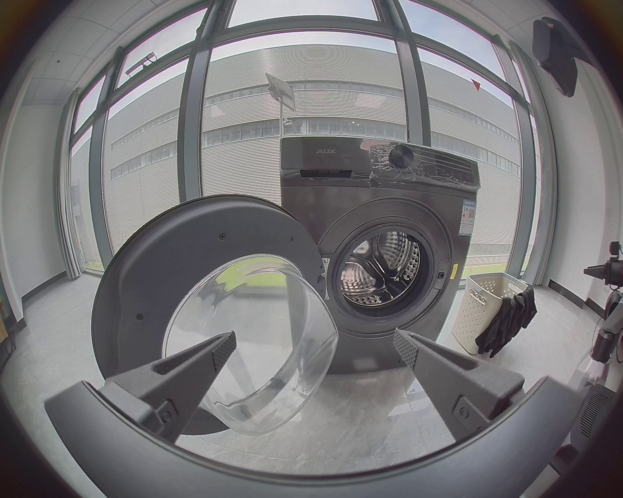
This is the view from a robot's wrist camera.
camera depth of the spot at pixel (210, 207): 17.5 cm
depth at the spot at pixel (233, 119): 87.6 cm
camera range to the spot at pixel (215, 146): 93.3 cm
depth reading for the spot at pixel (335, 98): 82.1 cm
